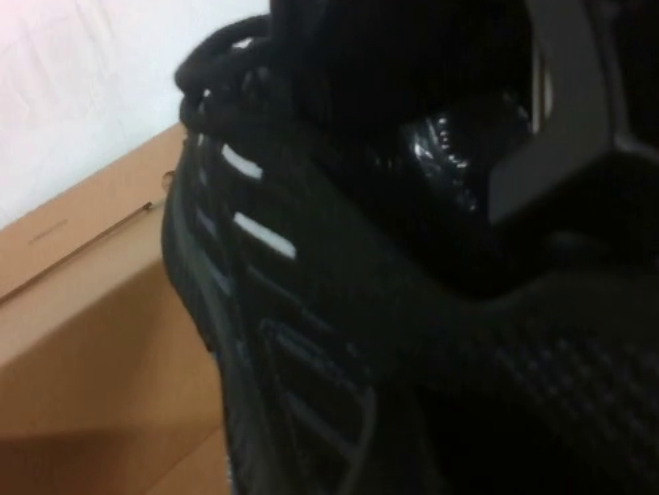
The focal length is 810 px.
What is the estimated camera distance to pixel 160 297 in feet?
1.301

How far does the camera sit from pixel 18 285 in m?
0.537

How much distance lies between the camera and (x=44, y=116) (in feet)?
1.970

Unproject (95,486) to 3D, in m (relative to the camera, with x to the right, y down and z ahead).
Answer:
(-0.117, 0.120, 0.400)

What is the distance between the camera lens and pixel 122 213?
579mm

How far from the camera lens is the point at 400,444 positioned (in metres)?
0.091

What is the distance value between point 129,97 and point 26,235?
154mm

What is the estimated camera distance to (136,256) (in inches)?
16.00

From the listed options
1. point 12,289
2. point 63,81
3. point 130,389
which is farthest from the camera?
point 63,81

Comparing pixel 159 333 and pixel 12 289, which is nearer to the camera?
pixel 159 333

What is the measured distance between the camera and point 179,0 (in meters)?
0.643

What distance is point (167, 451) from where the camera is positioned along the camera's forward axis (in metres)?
0.430

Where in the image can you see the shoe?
(314,381)

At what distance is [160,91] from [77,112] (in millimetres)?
75

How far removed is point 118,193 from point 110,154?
8.3 centimetres

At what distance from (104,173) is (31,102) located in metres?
0.075

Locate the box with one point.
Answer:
(57, 368)

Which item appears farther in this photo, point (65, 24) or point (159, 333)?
point (65, 24)

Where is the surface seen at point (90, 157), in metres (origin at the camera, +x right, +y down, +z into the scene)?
(-0.190, -0.072, 0.642)
